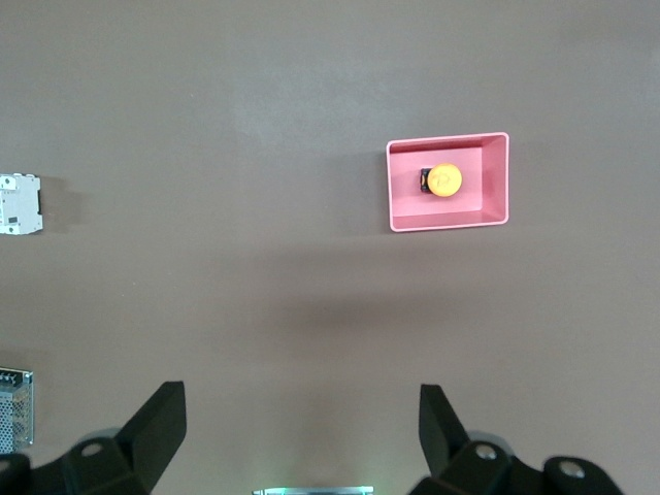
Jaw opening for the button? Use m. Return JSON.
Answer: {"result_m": 0.042}
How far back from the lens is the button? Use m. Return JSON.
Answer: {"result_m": 0.464}
